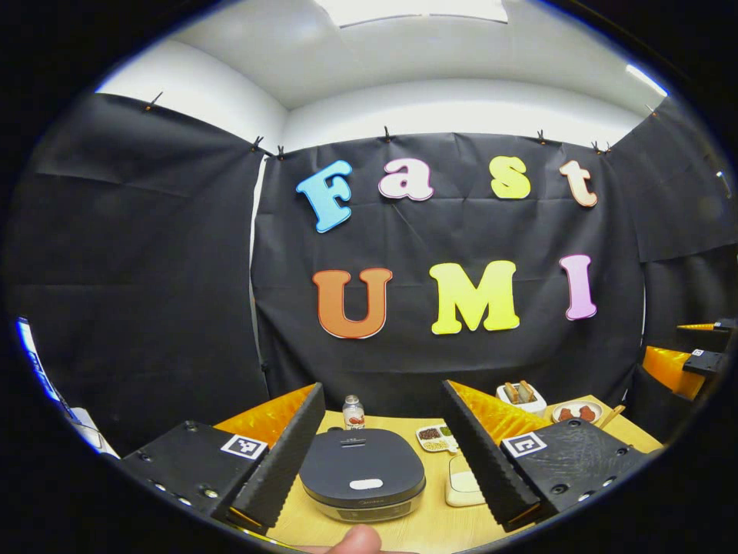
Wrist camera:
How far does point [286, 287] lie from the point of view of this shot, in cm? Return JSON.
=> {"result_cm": 99.5}
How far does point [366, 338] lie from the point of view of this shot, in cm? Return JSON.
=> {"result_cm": 87.5}
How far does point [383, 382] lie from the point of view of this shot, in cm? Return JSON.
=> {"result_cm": 81.5}
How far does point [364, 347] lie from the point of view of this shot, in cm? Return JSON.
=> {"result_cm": 86.4}
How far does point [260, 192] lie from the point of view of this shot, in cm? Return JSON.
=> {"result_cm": 106.6}
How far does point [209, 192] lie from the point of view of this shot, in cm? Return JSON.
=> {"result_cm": 79.5}
